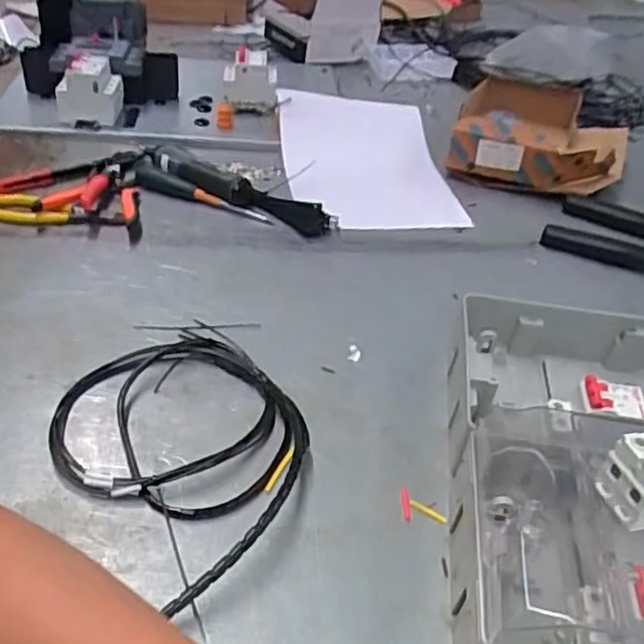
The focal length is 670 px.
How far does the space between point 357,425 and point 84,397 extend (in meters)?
0.233

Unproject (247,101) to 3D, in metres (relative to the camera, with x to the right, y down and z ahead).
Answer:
(-0.109, -0.299, 0.989)

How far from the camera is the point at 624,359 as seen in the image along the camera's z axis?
646 millimetres

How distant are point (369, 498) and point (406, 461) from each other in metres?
0.056

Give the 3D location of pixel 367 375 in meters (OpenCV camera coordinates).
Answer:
(0.039, 0.052, 0.626)

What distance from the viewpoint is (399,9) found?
1.309 meters

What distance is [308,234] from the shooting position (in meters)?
0.789

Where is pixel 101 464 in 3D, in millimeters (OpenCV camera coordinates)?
(-171, 111, 494)

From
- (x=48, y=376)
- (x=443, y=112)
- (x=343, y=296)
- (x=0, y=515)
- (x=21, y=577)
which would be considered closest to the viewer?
(x=21, y=577)

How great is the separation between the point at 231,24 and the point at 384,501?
1165 mm

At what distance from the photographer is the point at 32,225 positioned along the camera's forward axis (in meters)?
0.742

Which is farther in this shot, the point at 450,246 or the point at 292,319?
the point at 450,246

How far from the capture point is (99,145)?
0.919 metres

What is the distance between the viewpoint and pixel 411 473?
538mm

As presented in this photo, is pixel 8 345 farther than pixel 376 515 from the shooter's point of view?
Yes

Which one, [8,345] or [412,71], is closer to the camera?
[8,345]

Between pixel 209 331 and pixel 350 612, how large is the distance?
0.998 ft

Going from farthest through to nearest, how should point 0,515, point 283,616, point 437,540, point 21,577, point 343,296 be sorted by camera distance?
point 343,296 → point 437,540 → point 283,616 → point 0,515 → point 21,577

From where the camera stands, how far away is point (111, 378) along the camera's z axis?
57.4 cm

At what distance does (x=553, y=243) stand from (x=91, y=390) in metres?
0.552

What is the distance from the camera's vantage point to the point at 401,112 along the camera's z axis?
989mm

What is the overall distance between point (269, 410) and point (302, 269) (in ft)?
0.764

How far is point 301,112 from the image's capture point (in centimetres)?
97.2
